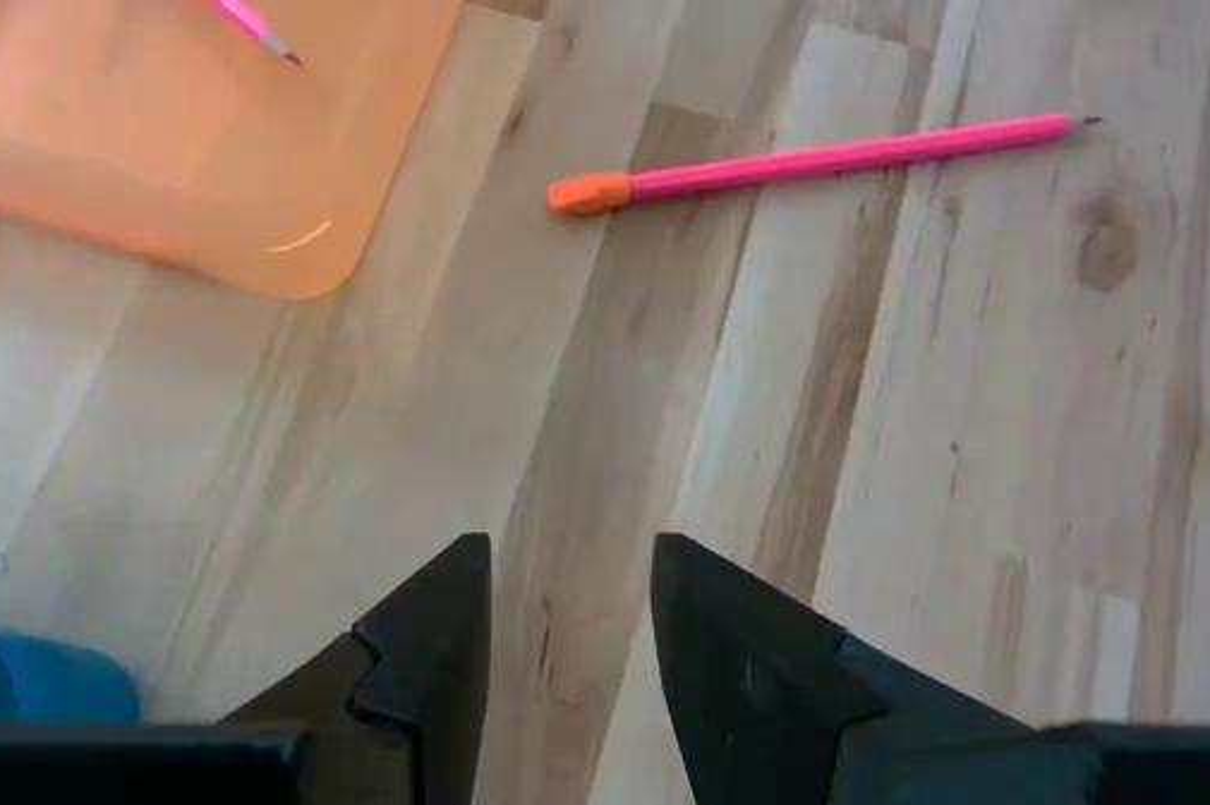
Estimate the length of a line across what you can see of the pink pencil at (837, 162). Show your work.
Physical size: about 17.5 cm
Edges: (549, 200), (1071, 132)
Size in pixels = sqrt((1071 - 549)^2 + (200 - 132)^2) = 526 px
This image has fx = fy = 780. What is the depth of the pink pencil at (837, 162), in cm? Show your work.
Depth = focal length * physical size / size in pixels = 780 * 17.5 / 526 = 26.0 cm
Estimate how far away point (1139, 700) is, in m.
0.208
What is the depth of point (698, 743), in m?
0.089
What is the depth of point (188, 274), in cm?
24.5
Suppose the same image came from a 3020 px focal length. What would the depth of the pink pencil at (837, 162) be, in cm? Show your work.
Depth = focal length * physical size / size in pixels = 3020 * 17.5 / 526 = 100.5 cm
